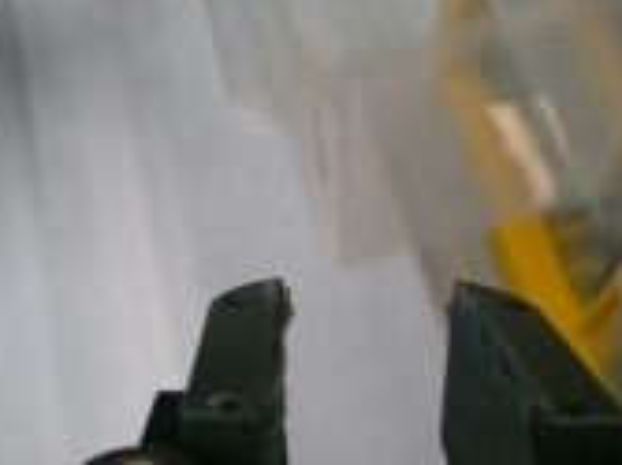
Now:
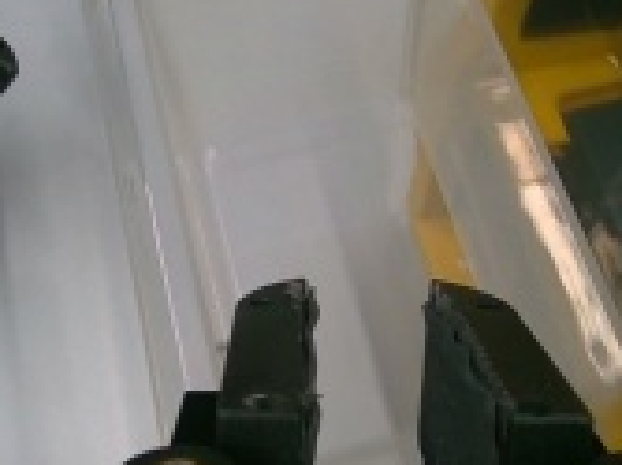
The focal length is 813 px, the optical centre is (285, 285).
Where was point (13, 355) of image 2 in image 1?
[42, 221]
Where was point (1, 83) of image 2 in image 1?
out of view
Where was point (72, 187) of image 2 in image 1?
[96, 67]
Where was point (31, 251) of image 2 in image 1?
[57, 126]
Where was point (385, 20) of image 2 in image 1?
out of view
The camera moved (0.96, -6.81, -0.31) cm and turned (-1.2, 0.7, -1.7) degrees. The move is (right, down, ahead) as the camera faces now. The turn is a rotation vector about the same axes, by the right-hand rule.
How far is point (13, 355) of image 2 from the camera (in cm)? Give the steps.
Same point in image 1: (42, 221)
Lens distortion: small
Without the rotation = (42, 221) rotated by (1.2, -0.7, 1.7) degrees = (33, 196)
Shift in y = 196 - 355 = -159 px
Pixels from centre = 196 - 285 = -89 px
Depth = (focal length · move down - pixels from centre · move ahead) / shift = (813 · (-6.81) - (-89) · (-0.31)) / (-159) = (-5536.53 - 27.59) / (-159) = -5564.12 / (-159) = 35.0 cm
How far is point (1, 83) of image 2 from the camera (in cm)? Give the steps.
Same point in image 1: out of view, so can't triangulate
Estimated depth ≈ 31.1 cm
